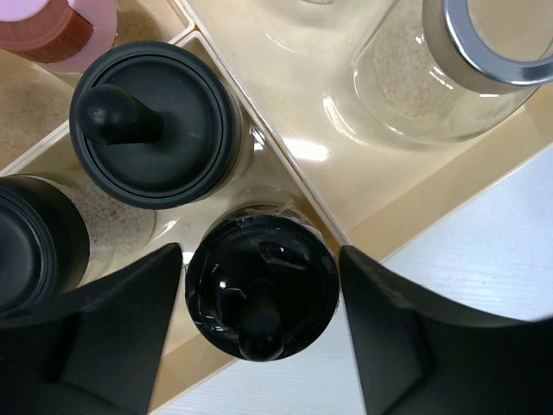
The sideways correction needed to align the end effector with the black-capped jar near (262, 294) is 2 mm to the right.
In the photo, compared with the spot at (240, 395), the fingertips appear higher.
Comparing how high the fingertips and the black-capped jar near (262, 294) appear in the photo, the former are higher.
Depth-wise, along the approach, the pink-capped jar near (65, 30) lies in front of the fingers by 48 mm.
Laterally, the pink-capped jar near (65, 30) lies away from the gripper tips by 72 mm to the left.
